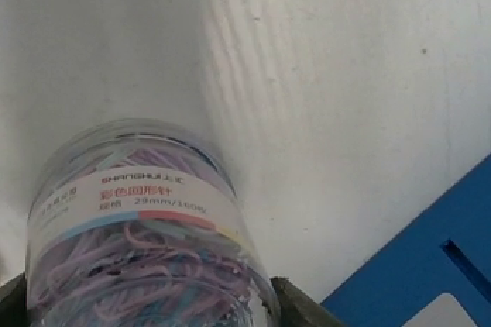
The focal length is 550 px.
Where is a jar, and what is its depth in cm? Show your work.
Location: (141, 289)
Opposite edges: (27, 280), (260, 264)
Apparent size = sqrt((260 - 27)^2 + (280 - 264)^2) = 234 px
Actual size: about 5.2 cm
Depth = focal length * actual size / apparent size = 550 * 5.2 / 234 = 12.2 cm
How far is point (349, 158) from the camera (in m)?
0.168
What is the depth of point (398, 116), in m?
0.162
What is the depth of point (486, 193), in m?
0.170
